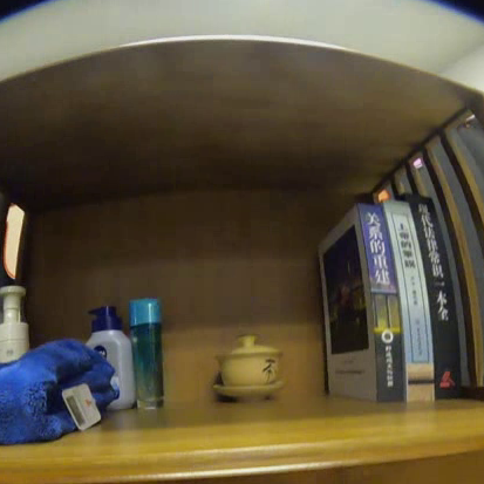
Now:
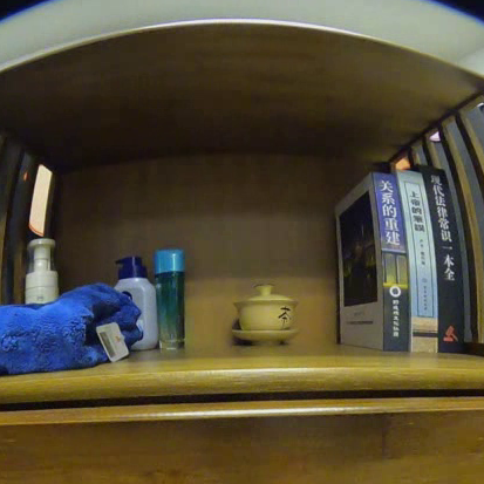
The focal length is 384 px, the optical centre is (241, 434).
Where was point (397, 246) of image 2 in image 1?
[387, 286]
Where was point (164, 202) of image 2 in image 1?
[140, 244]
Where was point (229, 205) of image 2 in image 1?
[207, 247]
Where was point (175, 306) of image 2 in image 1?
[152, 361]
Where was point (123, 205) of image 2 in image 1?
[97, 248]
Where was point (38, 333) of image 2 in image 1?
out of view
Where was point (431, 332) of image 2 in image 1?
[427, 378]
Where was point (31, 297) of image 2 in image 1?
[0, 350]
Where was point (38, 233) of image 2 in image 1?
[11, 277]
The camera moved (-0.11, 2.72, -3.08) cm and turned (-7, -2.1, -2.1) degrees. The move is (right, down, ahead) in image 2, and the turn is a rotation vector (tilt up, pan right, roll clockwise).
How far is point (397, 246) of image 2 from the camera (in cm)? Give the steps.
Same point in image 1: (387, 286)
Lens distortion: too large to triangulate
Estimated depth ≈ 35.2 cm
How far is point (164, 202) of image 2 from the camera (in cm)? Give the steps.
Same point in image 1: (140, 244)
Lens distortion: too large to triangulate
Estimated depth ≈ 49.8 cm
